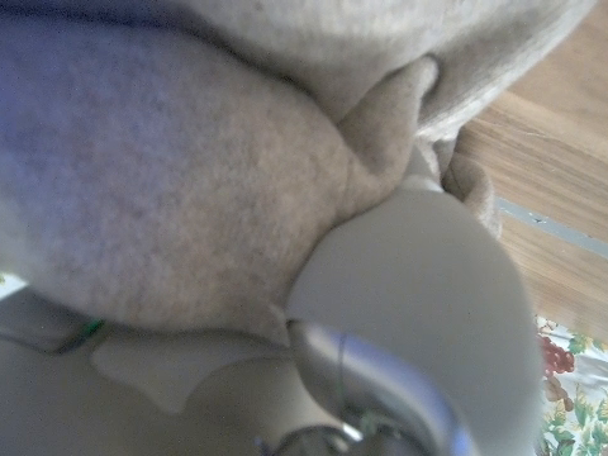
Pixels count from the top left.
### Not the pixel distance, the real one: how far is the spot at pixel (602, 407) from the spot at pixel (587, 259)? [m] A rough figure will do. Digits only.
0.53

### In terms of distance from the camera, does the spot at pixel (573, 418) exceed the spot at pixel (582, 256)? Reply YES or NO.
YES

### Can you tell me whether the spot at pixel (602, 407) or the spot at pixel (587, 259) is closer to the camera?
spot at pixel (587, 259)

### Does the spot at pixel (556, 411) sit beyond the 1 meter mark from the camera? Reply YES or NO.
NO

